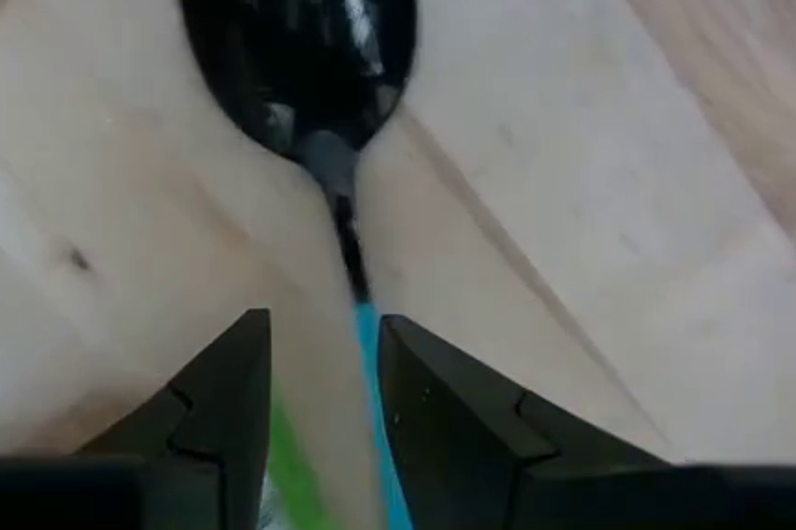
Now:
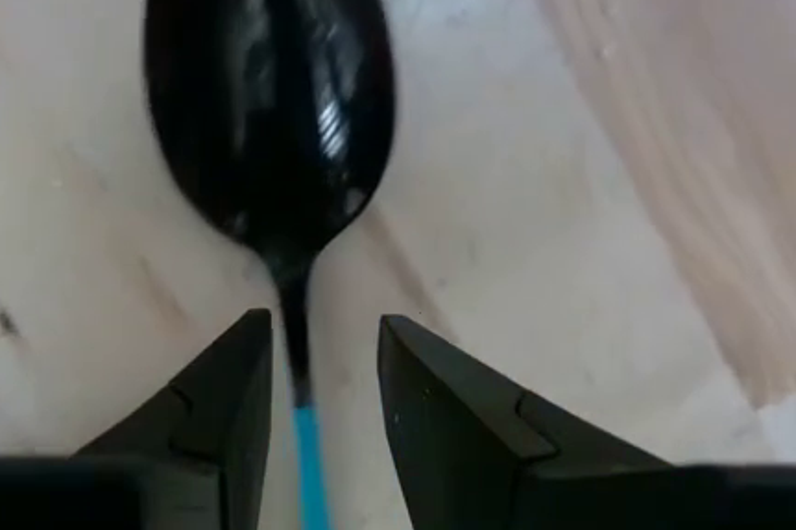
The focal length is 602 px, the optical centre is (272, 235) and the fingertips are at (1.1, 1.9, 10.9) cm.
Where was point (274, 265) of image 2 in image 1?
[319, 174]
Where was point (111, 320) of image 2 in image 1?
[174, 246]
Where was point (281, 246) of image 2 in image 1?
[324, 155]
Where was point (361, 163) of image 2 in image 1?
[390, 60]
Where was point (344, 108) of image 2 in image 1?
out of view
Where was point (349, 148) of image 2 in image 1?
[378, 38]
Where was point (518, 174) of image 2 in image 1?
[543, 53]
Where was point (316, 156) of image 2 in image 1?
[348, 45]
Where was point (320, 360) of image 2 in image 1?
[373, 260]
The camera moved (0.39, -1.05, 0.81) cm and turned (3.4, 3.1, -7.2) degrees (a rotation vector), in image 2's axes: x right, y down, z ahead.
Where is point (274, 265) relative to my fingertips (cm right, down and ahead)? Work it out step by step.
In image 1: (319, 174)
Lens distortion: small
With the camera's turn undone = (319, 174) rotated by (-3.4, -3.1, 7.2) degrees = (291, 214)
Parallax in y = 214 - 265 = -51 px
Pixels from centre = 214 - 235 = -21 px
Depth = (focal length * move down - pixels from centre * move ahead) / parallax = (602 * (-1.05) - (-21) * 0.81) / (-51) = (-632.1 - (-17.01)) / (-51) = -615.09 / (-51) = 12.1 cm
Right of the camera = (x - centre x) * depth / focal length = (274 - 272) * 12.1 / 602 = 0.0 cm
Down from the camera = (y - centre y) * depth / focal length = (265 - 235) * 12.1 / 602 = 0.6 cm
From the fingertips = (right, down, depth) - fingertips = (0.0, 0.6, 12.1) - (1.1, 1.9, 10.9) = (-1.1, -1.3, 1.2) cm
Between the fingers? no
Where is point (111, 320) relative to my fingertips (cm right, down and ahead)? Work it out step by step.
In image 1: (174, 246)
Lens distortion: small
With the camera's turn undone = (174, 246) rotated by (-3.4, -3.1, 7.2) degrees = (137, 267)
Parallax in y = 267 - 320 = -53 px
Pixels from centre = 267 - 235 = 32 px
Depth = (focal length * move down - pixels from centre * move ahead) / parallax = (602 * (-1.05) - 32 * 0.81) / (-53) = (-632.1 - 25.92) / (-53) = -658.02 / (-53) = 12.4 cm
Right of the camera = (x - centre x) * depth / focal length = (111 - 272) * 12.4 / 602 = -3.3 cm
Down from the camera = (y - centre y) * depth / focal length = (320 - 235) * 12.4 / 602 = 1.8 cm
From the fingertips = (right, down, depth) - fingertips = (-3.3, 1.8, 12.4) - (1.1, 1.9, 10.9) = (-4.4, -0.1, 1.5) cm
Between the fingers? maybe
